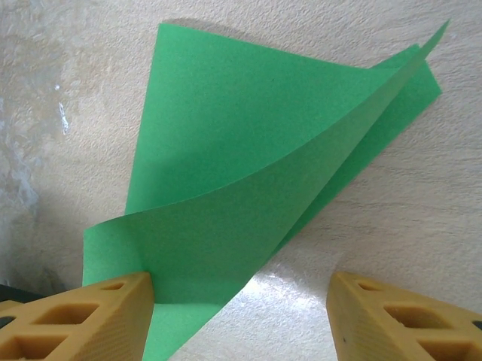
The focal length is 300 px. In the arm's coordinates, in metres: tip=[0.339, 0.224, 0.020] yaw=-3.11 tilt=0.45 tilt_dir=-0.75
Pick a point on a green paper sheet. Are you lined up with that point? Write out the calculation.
Green paper sheet: pixel (227, 150)
Spot straight below the gripper: (242, 284)
Error right in the picture: about -0.007 m
Error up in the picture: about 0.042 m
Picture right, in the arm's axes = (cos(yaw), sin(yaw)) = (cos(-3.11), sin(-3.11)) = (-1.000, -0.032)
Picture up, in the arm's axes = (-sin(yaw), cos(yaw)) = (0.032, -1.000)
Move = error right * picture right + error up * picture up = -0.007 * (-1.000, -0.032) + 0.042 * (0.032, -1.000) = (0.008, -0.042) m
Goal = tip + move = (0.339, 0.224) + (0.008, -0.042) = (0.347, 0.182) m
Distance to move = sqrt(0.008^2 + (-0.042)^2) = 0.043 m
Lined up (within 0.02 m)? 0.043 >= 0.02, so no
